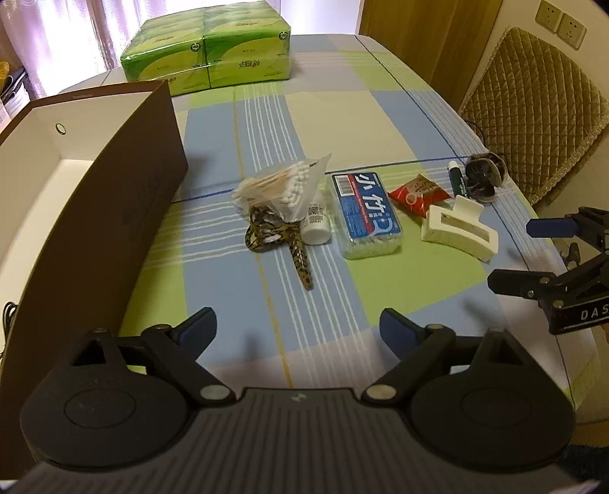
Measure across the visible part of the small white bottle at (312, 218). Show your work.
Physical span ≈ 2.3 cm
Opposite edges: (302, 220), (328, 216)
Span in the image = √((328 − 302)² + (220 − 216)²) = 26 px
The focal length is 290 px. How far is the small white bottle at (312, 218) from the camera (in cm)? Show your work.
Depth = focal length × physical span / span in the image = 290 × 2.3 / 26 = 25.7 cm
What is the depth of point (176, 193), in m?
0.28
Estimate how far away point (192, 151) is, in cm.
31.7
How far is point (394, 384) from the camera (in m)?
0.06
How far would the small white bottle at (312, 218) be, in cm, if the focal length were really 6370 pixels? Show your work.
Depth = focal length × physical span / span in the image = 6370 × 2.3 / 26 = 563.5 cm
